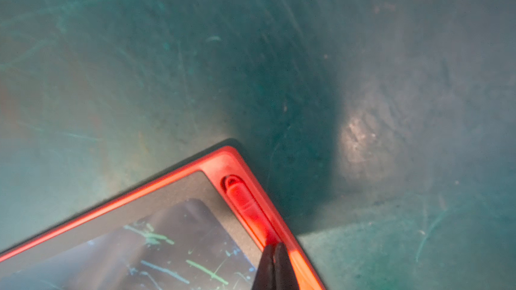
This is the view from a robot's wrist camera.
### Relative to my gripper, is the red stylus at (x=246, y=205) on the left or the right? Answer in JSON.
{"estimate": "left"}

